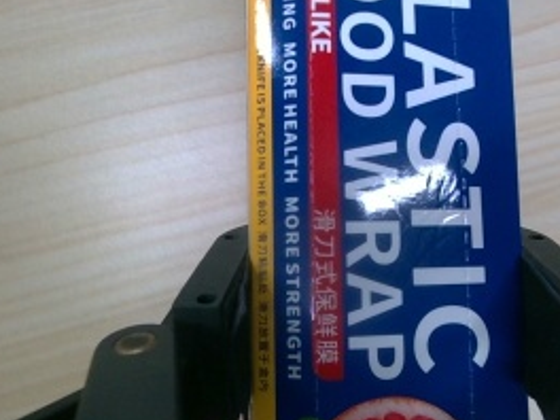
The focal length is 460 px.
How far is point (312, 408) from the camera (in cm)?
8.2
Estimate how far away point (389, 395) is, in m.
0.083
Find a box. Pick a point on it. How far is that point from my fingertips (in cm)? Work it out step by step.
Where the fingertips would meet: at (375, 255), depth ≈ 11.2 cm
Box: at (391, 397), depth ≈ 8.3 cm
Forward = object depth - fingertip depth = 8.3 - 11.2 = -2.9 cm
Right of the fingertips ≈ 0.0 cm
Down from the fingertips ≈ 2.4 cm
Distance = sqrt(forward^2 + right^2 + down^2) = sqrt((-2.9)^2 + 0.0^2 + 2.4^2) = 3.8 cm
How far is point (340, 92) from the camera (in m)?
0.090
